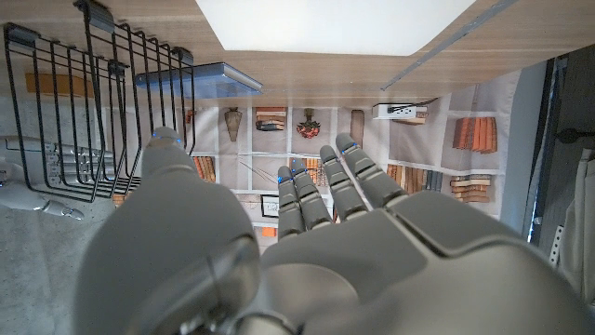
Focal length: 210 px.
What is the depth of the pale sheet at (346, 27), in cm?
27.1
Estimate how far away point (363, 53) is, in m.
0.34
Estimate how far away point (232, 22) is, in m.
0.26
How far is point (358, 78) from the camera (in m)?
0.48
